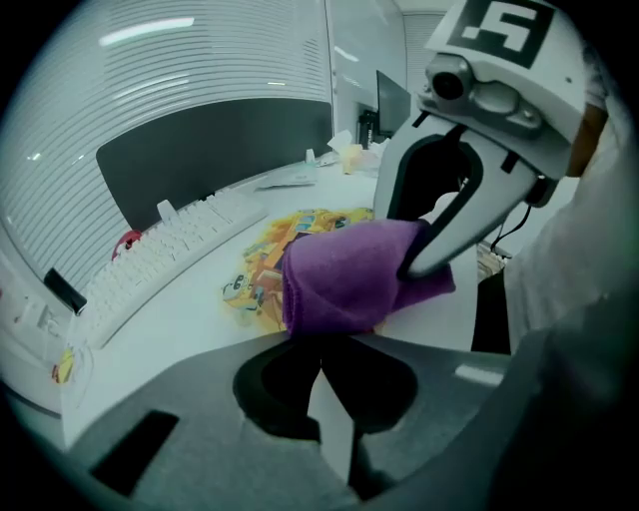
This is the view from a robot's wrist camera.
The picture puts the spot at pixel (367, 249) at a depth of 3.8 in.
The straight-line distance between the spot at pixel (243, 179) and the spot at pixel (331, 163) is 12.7 in.
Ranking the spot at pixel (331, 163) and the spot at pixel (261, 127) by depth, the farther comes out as the spot at pixel (331, 163).
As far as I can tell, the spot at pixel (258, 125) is 14.5 in from the camera.
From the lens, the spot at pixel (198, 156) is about 11.5 in away.
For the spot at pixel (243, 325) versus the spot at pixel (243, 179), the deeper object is the spot at pixel (243, 179).
